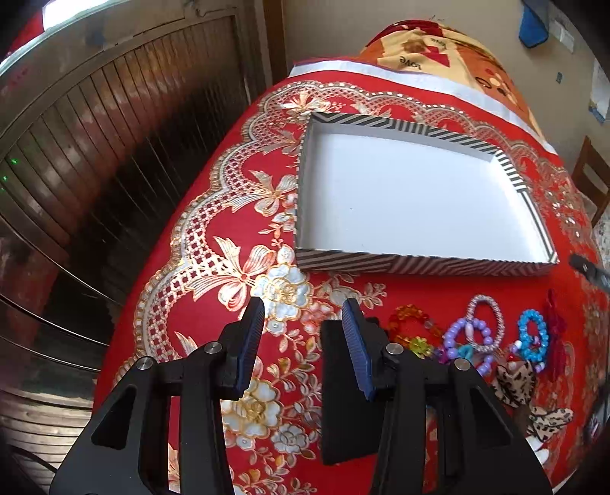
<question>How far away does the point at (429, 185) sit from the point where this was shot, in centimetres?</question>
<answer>25.6 centimetres</answer>
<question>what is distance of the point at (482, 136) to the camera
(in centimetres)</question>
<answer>31.0 centimetres</answer>
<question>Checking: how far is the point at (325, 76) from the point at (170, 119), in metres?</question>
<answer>0.302 metres</answer>
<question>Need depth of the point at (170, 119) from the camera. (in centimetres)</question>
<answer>32.9 centimetres</answer>
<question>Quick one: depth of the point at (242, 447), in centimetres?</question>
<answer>13.0 centimetres</answer>
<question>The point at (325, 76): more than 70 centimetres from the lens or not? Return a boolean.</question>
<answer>false</answer>
